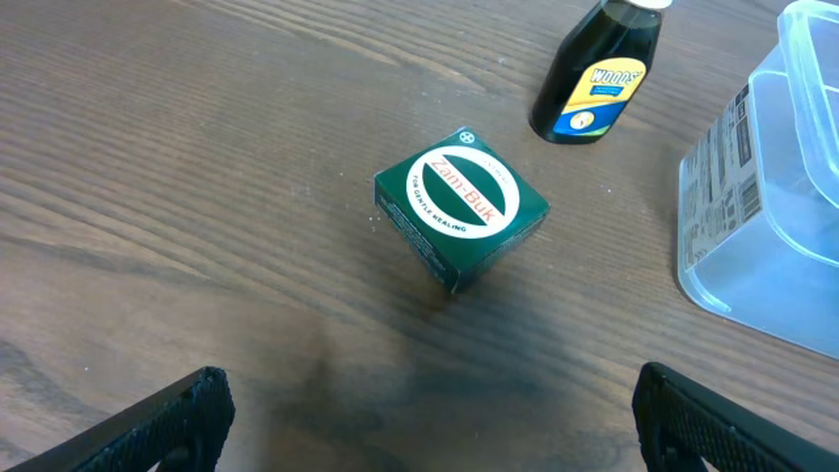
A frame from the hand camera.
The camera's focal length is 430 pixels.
### Does the direction the gripper faces take it within 0.0077 meters of the green Zam-Buk box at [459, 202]? Return a boolean.
false

### What translation, sideways and vertical only, points the jaws at the bottle?
Shift 0.094 meters to the right and 0.055 meters up.

### How far forward must the end effector still travel before its fingertips draw even with the green Zam-Buk box?
0.121 meters forward.

### How far in front of the end effector tip, along its axis, is the bottle?
Estimated 0.168 meters.

